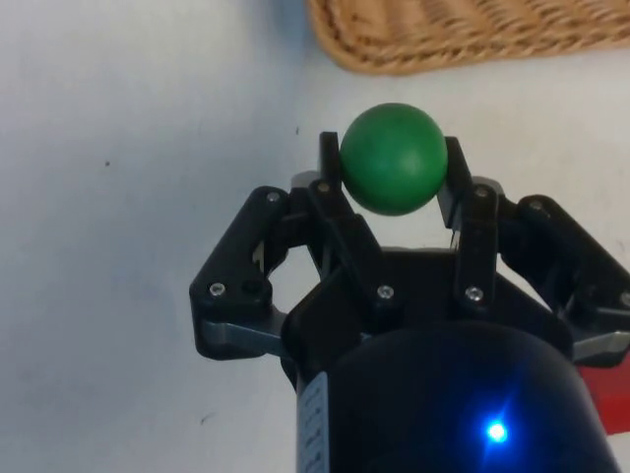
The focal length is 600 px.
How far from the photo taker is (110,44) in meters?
0.325

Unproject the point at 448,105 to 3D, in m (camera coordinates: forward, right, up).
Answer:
(0.365, 0.080, 0.086)

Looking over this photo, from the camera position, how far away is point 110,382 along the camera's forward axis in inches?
17.66

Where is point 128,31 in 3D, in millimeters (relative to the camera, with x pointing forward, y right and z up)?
(322, -101, 115)

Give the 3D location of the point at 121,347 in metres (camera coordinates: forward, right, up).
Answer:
(0.432, -0.140, -0.072)

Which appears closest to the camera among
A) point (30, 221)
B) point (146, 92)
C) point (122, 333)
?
point (146, 92)

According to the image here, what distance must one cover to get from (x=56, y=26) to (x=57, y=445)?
0.322m

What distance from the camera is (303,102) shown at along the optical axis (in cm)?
35.3

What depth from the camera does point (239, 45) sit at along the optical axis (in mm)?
332

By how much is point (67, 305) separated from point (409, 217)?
0.784ft

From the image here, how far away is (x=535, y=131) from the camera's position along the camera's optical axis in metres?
0.381

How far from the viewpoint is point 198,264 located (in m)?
0.404

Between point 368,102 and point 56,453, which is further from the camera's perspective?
point 56,453

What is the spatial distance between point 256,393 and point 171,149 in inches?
8.30

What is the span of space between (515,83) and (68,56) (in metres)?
0.256

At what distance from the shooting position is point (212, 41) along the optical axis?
33.0 cm

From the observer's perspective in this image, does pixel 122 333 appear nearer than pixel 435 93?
No

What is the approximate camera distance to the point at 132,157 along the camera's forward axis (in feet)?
1.179

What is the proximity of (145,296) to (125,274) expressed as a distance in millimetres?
21

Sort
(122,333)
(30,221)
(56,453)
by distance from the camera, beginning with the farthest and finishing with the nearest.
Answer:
(56,453) > (122,333) > (30,221)

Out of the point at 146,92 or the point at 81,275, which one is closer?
the point at 146,92

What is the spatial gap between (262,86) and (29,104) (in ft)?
0.427

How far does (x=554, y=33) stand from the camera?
11.54 inches
